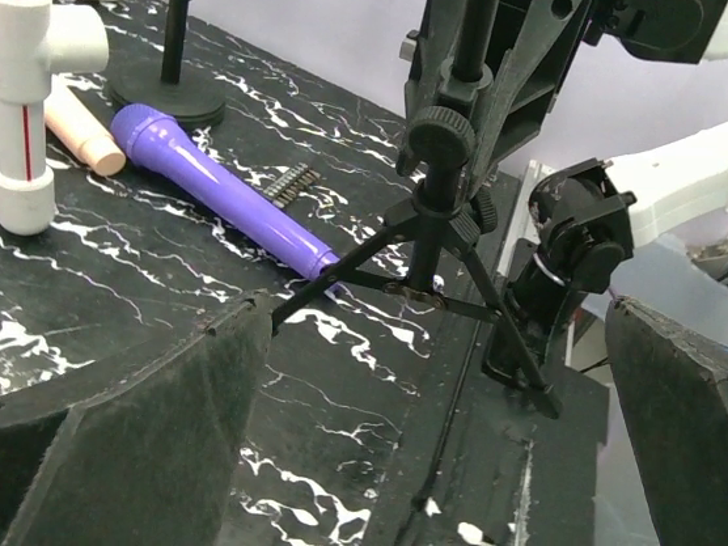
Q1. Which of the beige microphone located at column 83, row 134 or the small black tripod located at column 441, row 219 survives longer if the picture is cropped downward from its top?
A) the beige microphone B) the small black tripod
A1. B

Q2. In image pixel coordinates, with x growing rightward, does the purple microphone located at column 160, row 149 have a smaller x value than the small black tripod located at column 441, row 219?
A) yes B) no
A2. A

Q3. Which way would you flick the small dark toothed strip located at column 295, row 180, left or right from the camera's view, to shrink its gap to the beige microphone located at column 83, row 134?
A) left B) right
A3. A

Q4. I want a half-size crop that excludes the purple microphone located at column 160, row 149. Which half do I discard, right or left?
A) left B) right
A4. A

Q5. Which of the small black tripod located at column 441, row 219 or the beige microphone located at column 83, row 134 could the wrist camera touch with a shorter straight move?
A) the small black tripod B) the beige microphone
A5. A

